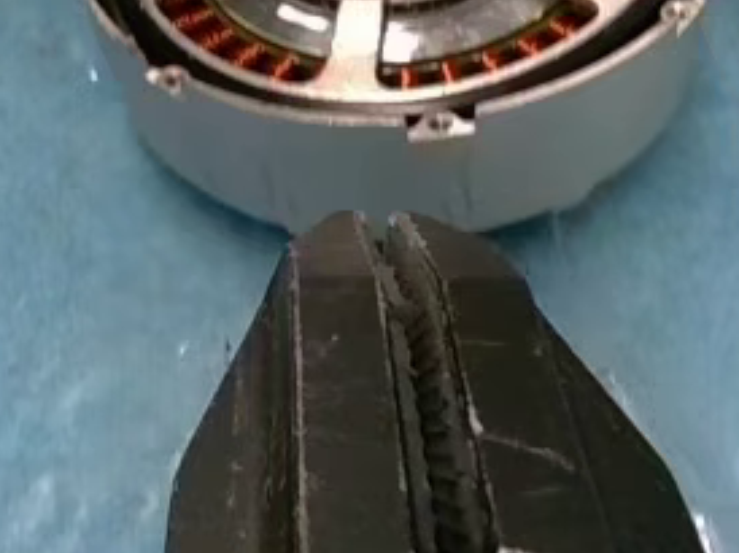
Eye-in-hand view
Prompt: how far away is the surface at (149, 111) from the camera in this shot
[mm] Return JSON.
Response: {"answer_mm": 140}

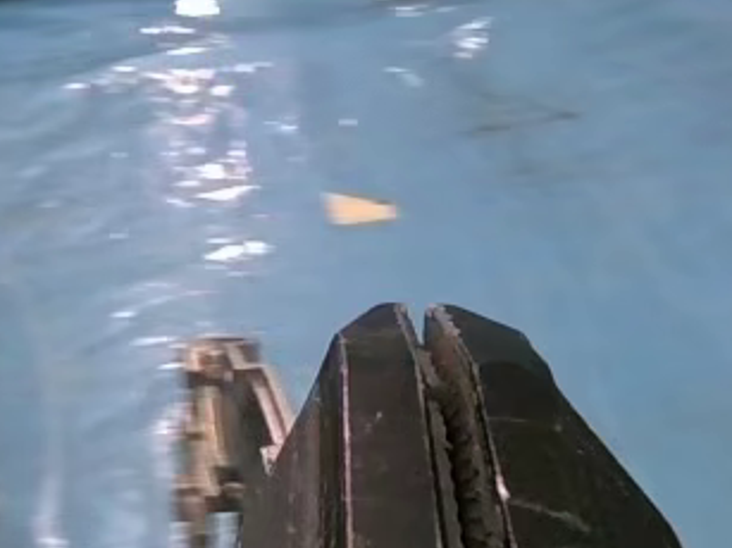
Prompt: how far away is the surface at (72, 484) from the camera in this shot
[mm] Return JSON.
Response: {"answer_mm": 264}

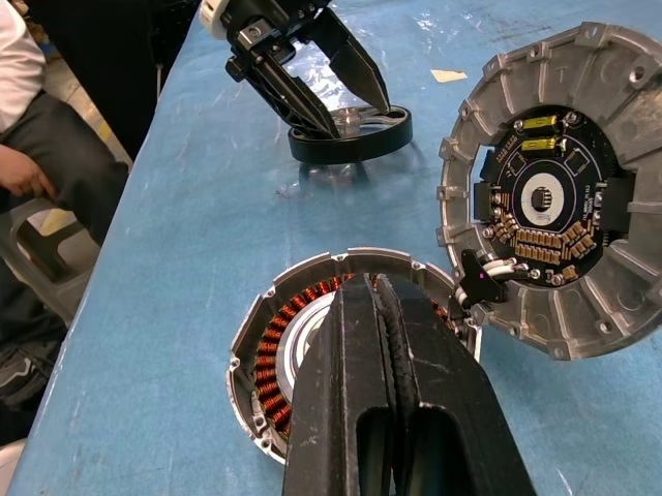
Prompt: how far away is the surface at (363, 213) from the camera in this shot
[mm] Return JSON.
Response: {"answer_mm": 248}

